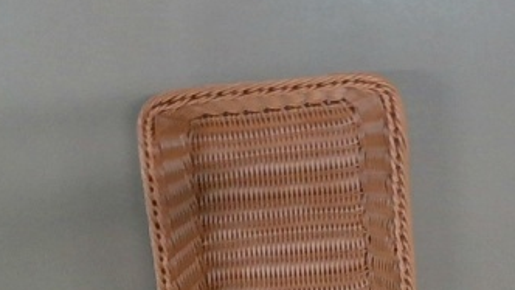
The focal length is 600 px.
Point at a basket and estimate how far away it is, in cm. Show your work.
Pixel: (275, 182)
Opposite edges: (155, 265), (410, 241)
Size in pixels = √((410 − 155)² + (265 − 241)²) = 256 px
Actual size ≈ 24.1 cm
Distance from the camera = focal length × actual size / size in pixels = 600 × 24.1 / 256 = 56.5 cm
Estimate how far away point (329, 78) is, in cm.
54.3
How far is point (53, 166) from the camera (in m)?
0.62
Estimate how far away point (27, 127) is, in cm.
62.1
